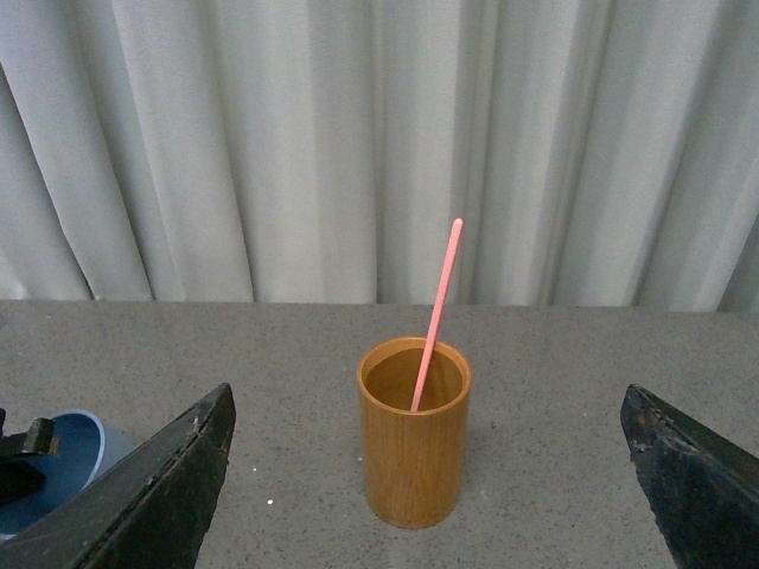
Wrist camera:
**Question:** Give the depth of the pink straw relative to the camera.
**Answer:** around 34.3 cm

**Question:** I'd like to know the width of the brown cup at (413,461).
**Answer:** around 7.4 cm

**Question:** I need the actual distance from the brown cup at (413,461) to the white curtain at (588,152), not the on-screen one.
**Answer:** around 47.0 cm

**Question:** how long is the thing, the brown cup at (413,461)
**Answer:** around 14.9 cm

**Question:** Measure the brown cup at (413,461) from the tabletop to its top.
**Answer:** around 12.9 cm

